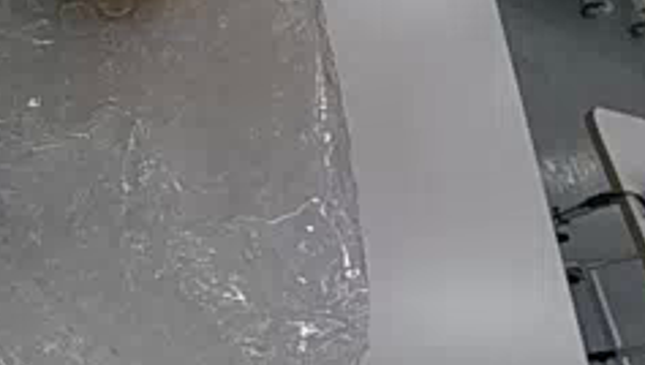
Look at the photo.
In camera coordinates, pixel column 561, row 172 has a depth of 249 cm.
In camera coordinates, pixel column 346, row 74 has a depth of 41 cm.
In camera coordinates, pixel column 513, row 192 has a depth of 48 cm.
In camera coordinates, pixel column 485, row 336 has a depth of 39 cm.
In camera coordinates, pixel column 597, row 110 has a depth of 96 cm.
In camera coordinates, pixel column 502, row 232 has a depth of 45 cm.
